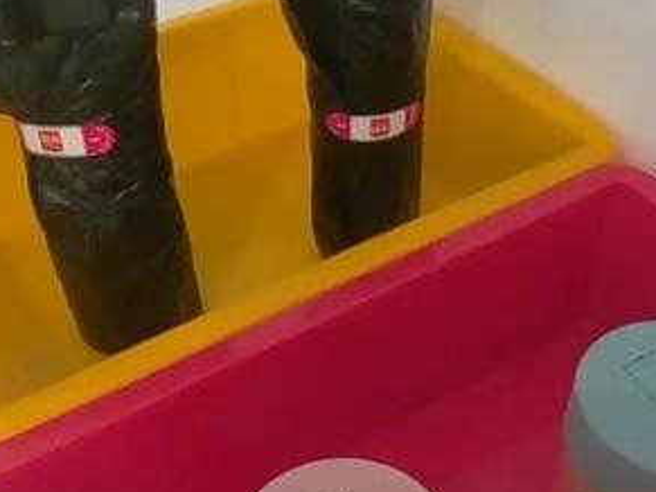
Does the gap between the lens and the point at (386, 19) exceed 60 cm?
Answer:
no
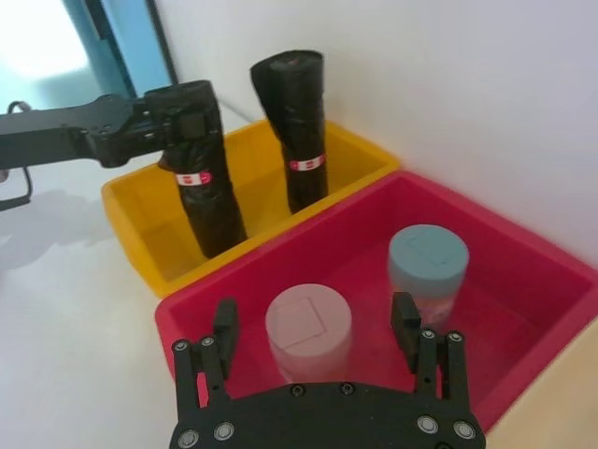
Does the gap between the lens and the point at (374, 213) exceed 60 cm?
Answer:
no
